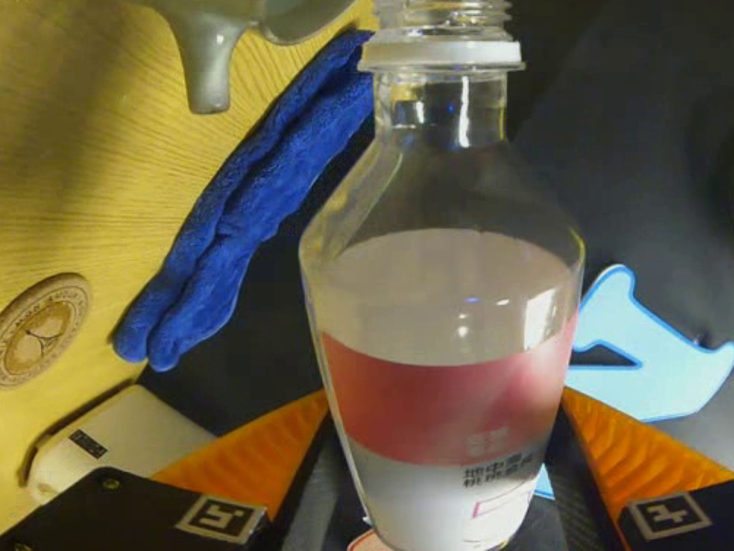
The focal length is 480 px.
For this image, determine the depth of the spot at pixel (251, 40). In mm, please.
It's roughly 204 mm from the lens.
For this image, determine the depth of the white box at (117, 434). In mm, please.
It's roughly 343 mm from the lens.
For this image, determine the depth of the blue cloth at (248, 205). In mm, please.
It's roughly 323 mm from the lens.
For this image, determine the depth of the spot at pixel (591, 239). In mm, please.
It's roughly 462 mm from the lens.
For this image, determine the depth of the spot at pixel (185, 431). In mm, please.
It's roughly 417 mm from the lens.
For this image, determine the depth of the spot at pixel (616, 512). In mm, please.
It's roughly 69 mm from the lens.
